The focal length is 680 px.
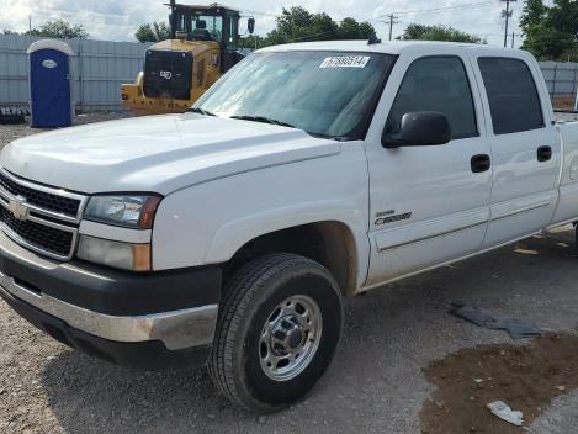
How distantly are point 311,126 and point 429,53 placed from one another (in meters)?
1.06

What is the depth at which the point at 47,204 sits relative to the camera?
3.25m

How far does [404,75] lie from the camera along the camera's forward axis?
416cm

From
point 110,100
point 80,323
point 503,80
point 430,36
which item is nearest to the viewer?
point 80,323

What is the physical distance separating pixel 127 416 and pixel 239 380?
687mm

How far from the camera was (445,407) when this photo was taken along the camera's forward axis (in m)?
3.68

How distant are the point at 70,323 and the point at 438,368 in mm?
2253

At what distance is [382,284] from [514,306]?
5.48 ft

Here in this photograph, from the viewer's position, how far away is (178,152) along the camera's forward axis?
330cm

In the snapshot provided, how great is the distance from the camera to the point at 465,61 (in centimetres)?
466

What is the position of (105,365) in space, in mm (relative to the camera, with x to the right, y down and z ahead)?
(-1096, 887, 4058)

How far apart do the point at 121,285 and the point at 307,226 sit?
1.23 meters

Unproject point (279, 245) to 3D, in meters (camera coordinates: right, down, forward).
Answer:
(-0.05, 0.16, 3.80)

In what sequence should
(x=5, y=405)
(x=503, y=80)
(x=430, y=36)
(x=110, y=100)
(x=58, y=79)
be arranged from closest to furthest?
(x=5, y=405), (x=503, y=80), (x=58, y=79), (x=110, y=100), (x=430, y=36)

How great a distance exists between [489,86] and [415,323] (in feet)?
5.85

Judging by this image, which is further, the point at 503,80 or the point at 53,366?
the point at 503,80

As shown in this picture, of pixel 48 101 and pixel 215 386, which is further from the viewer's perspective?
pixel 48 101

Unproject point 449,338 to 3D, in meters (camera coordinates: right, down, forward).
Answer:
(1.11, 0.84, 4.63)

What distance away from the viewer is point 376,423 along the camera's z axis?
351cm

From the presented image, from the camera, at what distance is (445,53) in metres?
4.54

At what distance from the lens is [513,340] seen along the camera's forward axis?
463cm

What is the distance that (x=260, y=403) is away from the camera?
3.44 metres

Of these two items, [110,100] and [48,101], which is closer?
[48,101]
